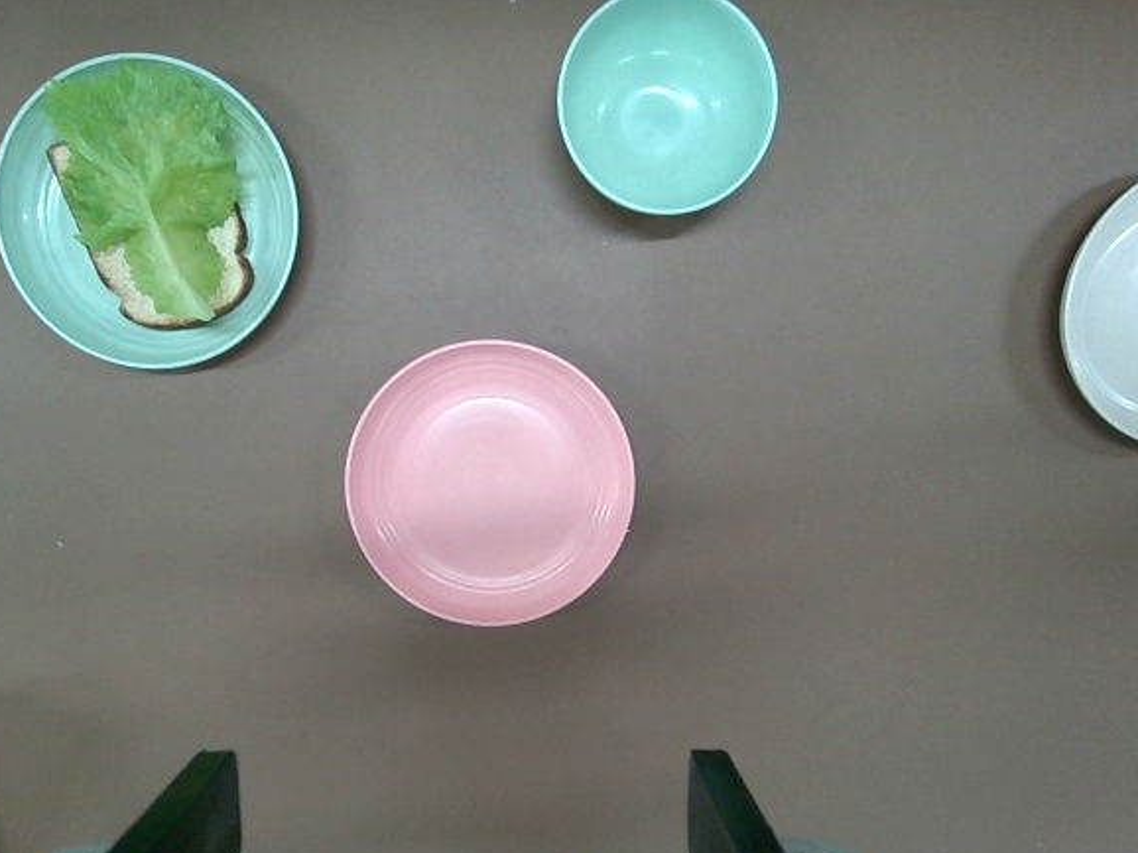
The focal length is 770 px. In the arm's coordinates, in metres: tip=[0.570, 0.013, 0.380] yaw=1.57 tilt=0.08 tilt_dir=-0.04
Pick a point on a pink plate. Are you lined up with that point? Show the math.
Pink plate: pixel (489, 461)
Going straight down, the gripper lands at: (501, 477)
Error right in the picture: about -0.008 m
Error up in the picture: about 0.011 m
Picture right, in the arm's axes = (cos(yaw), sin(yaw)) = (cos(1.57), sin(1.57)) = (0.001, 1.000)
Picture up, in the arm's axes = (-sin(yaw), cos(yaw)) = (-1.000, 0.001)
Move = error right * picture right + error up * picture up = -0.008 * (0.001, 1.000) + 0.011 * (-1.000, 0.001) = (-0.011, -0.008) m
Goal = tip + move = (0.570, 0.013) + (-0.011, -0.008) = (0.559, 0.005) m
Distance to move = sqrt((-0.011)^2 + (-0.008)^2) = 0.014 m
Lined up (within 0.02 m)? 0.014 < 0.02, so yes
